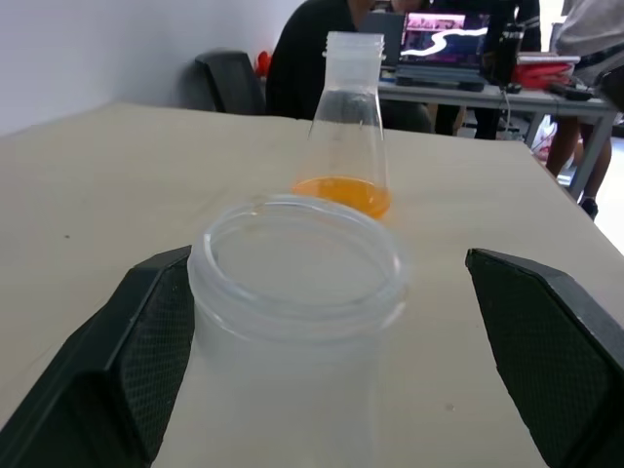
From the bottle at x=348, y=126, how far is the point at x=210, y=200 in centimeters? 18.5 centimetres.
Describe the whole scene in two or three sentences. A translucent, open-topped container stands between two black gripper jaws on a pale tabletop, with a clear conical flask holding some orange liquid behind it. In the background, people are near another table with an open laptop on it, and a dark chair is by a light wall.
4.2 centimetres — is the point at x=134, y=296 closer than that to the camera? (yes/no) No.
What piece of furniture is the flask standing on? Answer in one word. Table
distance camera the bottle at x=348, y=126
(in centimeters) 28.8 centimetres.
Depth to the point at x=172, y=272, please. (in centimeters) 7.6 centimetres.
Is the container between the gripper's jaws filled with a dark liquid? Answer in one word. No
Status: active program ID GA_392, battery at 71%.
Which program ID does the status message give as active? The active program ID is GA_392.
